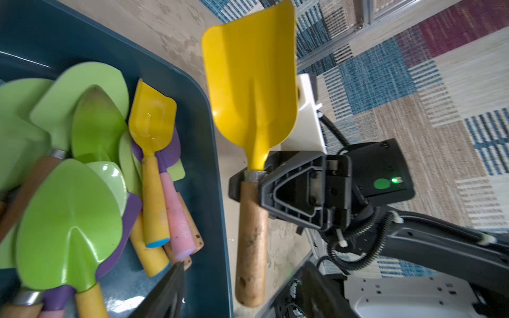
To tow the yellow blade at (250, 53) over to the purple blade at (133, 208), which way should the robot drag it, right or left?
Left
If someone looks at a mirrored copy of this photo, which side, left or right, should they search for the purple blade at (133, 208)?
Right
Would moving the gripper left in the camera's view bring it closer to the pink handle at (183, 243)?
Yes
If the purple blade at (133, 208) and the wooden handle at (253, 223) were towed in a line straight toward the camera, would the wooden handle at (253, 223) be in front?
Yes
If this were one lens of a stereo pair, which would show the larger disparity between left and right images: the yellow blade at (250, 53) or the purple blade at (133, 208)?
The yellow blade
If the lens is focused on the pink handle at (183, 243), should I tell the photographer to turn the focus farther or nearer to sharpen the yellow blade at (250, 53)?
Nearer
